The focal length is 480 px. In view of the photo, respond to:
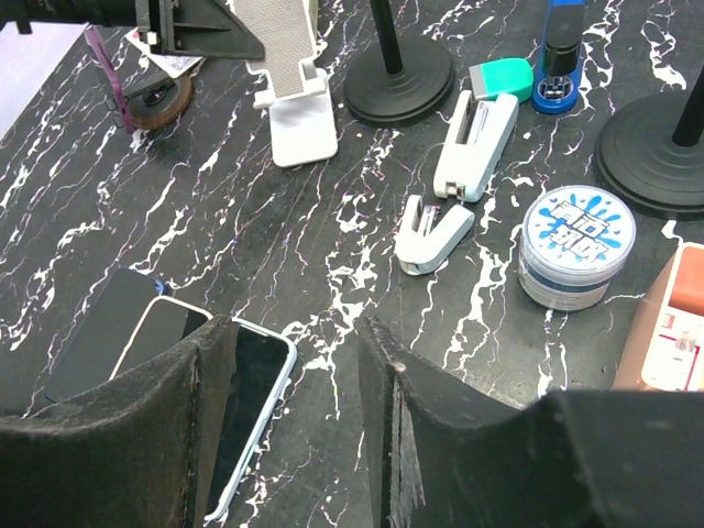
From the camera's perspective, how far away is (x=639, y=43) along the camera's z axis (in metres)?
0.442

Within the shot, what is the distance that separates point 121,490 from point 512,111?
421 mm

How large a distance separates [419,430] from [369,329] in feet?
0.208

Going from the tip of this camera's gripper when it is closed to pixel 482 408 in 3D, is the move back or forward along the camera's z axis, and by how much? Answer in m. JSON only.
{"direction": "back", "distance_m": 0.072}

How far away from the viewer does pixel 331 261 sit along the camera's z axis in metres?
0.427

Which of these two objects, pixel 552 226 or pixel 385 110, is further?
pixel 385 110

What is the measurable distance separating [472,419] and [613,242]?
0.893 feet

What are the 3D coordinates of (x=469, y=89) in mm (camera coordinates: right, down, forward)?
(103, -154, 431)

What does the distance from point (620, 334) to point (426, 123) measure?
250 millimetres

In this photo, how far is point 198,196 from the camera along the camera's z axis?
504 millimetres

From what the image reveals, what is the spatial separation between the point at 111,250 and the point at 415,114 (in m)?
0.350

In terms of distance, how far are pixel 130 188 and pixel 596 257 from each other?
0.479m

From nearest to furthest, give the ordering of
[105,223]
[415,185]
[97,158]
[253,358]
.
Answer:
[253,358] → [415,185] → [105,223] → [97,158]

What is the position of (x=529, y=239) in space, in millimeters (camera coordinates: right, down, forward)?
(114, -16, 316)

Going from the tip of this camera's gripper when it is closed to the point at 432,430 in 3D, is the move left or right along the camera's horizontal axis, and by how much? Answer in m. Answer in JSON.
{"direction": "right", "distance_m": 0.029}

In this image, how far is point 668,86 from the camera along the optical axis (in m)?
0.416

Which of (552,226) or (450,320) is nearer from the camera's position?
(552,226)

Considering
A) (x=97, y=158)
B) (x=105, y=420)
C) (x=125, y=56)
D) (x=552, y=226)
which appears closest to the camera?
(x=105, y=420)

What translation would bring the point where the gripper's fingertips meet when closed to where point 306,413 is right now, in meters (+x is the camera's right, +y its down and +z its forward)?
(-0.018, 0.099, 0.226)

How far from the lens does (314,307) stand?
0.412 meters

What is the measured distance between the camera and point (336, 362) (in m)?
0.386

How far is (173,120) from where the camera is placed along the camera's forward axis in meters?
0.568

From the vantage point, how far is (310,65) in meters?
0.440

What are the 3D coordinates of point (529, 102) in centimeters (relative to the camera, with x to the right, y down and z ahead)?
(16.0, -14.6, 44.5)

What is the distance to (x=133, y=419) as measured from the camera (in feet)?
0.219

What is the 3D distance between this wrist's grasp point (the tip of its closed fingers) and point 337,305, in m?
0.260
